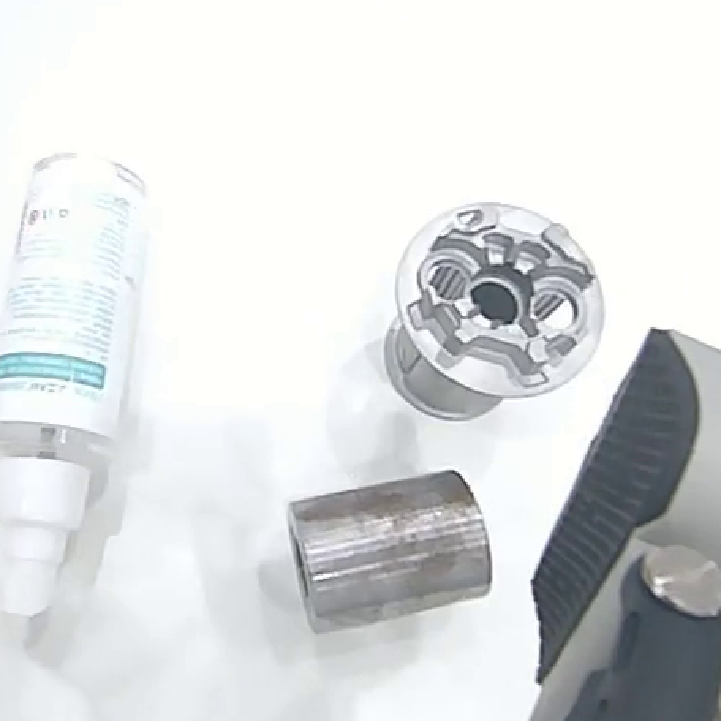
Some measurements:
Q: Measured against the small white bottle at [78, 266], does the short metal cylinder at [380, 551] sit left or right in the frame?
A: Right.
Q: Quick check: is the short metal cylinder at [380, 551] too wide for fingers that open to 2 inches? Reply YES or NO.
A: NO.
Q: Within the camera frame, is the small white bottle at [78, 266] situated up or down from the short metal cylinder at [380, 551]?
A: Up.
